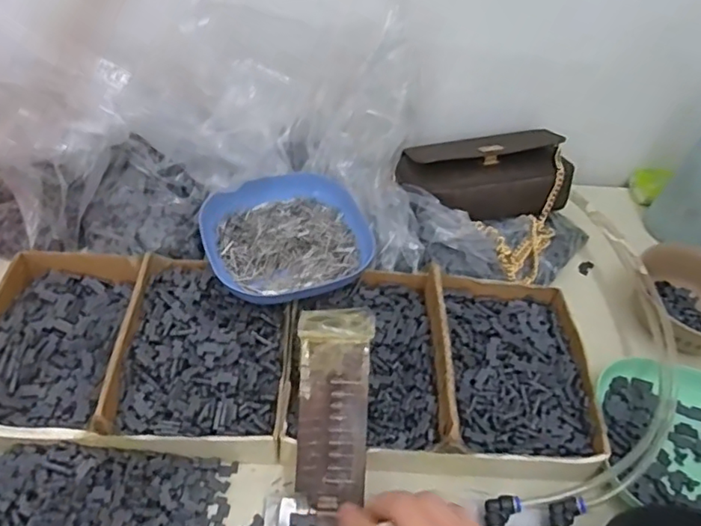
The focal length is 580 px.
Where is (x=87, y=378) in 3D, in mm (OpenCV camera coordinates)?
(-206, 91, 451)

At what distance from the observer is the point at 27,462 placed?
0.395 metres

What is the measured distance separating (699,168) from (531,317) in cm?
24.2

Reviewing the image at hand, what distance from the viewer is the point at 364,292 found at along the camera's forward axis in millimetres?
516

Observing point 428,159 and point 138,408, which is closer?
point 138,408

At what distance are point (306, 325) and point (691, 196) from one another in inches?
17.30

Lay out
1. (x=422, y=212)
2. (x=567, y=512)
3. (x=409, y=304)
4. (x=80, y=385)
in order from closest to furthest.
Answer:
(x=567, y=512)
(x=80, y=385)
(x=409, y=304)
(x=422, y=212)

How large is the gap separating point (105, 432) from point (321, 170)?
301 millimetres

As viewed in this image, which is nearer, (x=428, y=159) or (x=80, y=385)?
(x=80, y=385)

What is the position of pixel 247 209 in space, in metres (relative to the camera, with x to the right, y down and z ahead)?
(-0.097, -0.051, 0.543)

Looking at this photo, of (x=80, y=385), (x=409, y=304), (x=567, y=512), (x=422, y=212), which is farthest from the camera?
(x=422, y=212)

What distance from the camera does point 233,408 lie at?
428 mm

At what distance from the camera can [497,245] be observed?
565mm

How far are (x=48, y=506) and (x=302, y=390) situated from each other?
181 mm

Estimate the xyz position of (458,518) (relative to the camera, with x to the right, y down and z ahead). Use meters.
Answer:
(0.064, 0.151, 0.343)

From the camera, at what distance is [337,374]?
0.413 meters

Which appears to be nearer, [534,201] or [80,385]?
[80,385]

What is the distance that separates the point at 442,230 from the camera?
54.9 centimetres

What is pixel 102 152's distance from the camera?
508 millimetres

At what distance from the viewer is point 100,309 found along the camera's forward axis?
0.498 m

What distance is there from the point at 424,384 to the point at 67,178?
357 millimetres

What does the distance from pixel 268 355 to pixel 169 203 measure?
18.1 cm

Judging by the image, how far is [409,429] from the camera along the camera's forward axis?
43.7 cm
